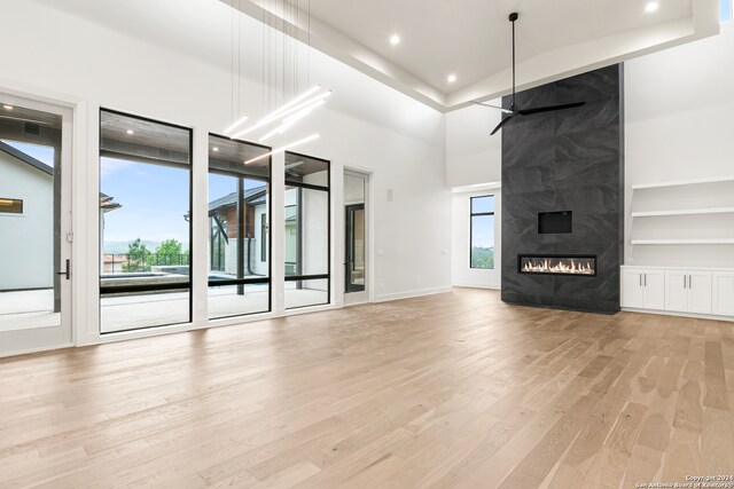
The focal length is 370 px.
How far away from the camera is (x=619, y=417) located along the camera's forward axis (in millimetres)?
2451

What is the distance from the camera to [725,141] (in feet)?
20.5

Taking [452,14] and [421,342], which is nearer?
[421,342]

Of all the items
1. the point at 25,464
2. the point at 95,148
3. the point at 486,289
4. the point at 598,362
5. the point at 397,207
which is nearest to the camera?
the point at 25,464

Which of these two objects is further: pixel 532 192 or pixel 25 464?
pixel 532 192

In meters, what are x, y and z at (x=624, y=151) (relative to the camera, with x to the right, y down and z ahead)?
(4.93, -1.78, 7.06)

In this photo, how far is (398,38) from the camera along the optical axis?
18.9 feet

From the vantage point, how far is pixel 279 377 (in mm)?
3242

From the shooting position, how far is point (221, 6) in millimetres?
5246

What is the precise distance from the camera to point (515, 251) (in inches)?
307

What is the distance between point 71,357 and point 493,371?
425 cm

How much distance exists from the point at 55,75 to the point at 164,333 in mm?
3260

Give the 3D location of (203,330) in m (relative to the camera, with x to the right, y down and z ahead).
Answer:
(-2.30, 1.21, 5.17)

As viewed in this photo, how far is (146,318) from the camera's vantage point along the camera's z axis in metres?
5.43

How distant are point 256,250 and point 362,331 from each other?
228 centimetres

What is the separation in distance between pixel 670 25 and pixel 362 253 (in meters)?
6.12

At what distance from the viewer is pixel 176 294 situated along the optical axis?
5152 millimetres

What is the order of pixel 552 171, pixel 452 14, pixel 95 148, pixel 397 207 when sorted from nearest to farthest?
pixel 95 148 < pixel 452 14 < pixel 552 171 < pixel 397 207

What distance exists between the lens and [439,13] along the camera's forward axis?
5266 millimetres

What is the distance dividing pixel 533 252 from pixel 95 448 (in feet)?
24.4

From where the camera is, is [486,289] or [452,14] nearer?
[452,14]

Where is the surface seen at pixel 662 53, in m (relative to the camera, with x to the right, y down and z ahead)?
(5.46, -3.54, 6.81)

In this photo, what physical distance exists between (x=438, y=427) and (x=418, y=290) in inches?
268
